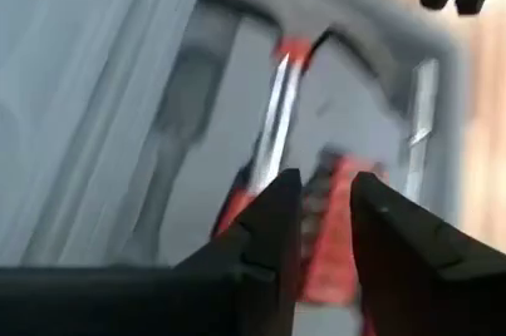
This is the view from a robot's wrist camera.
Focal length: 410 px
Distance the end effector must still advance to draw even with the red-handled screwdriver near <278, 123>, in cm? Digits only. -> 2.8
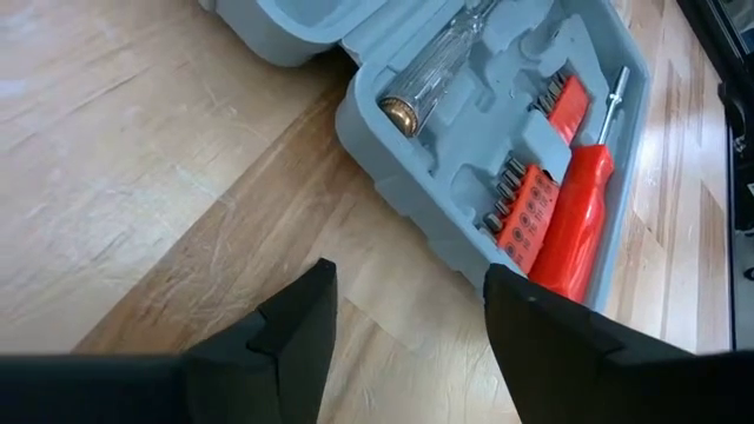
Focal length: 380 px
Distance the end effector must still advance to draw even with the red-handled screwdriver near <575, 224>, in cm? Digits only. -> 4.2
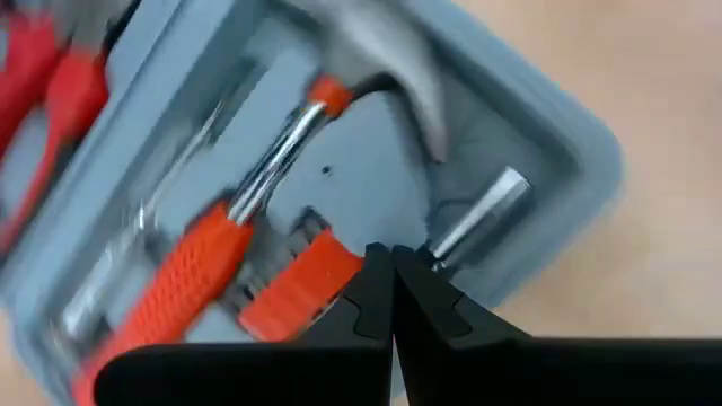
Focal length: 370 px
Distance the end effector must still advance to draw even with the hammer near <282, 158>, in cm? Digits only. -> 2.4
